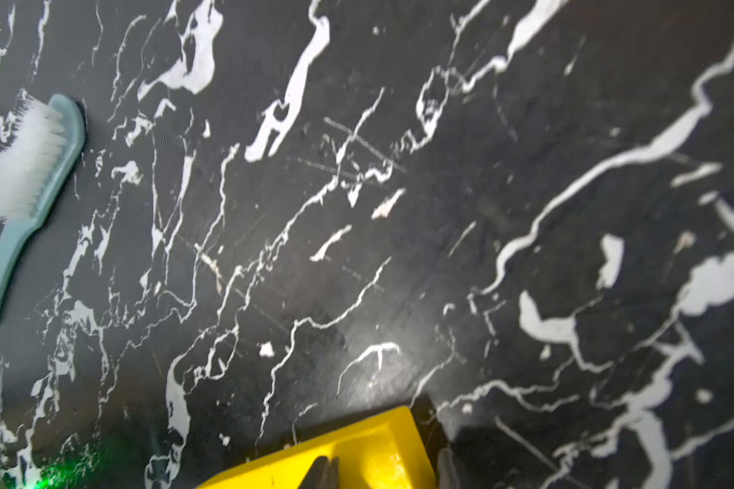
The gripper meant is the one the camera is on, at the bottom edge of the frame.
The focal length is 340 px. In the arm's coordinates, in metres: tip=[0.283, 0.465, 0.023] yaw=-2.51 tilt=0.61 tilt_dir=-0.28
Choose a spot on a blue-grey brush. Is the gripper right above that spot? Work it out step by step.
Blue-grey brush: at (24, 182)
Spot straight below the gripper: (391, 473)
Offset right in the image ~ -0.199 m
Offset up in the image ~ 0.096 m
Image right, in the arm's axes = (cos(yaw), sin(yaw)) = (cos(-2.51), sin(-2.51)) = (-0.807, -0.590)
Image up, in the arm's axes = (-sin(yaw), cos(yaw)) = (0.590, -0.807)
Move = offset right * image right + offset up * image up = -0.199 * (-0.807, -0.590) + 0.096 * (0.590, -0.807) = (0.217, 0.040) m
Goal = tip + move = (0.283, 0.465) + (0.217, 0.040) = (0.500, 0.505) m
Distance to move = sqrt(0.217**2 + 0.040**2) = 0.221 m
Lined up (within 0.02 m)? 0.221 >= 0.02, so no
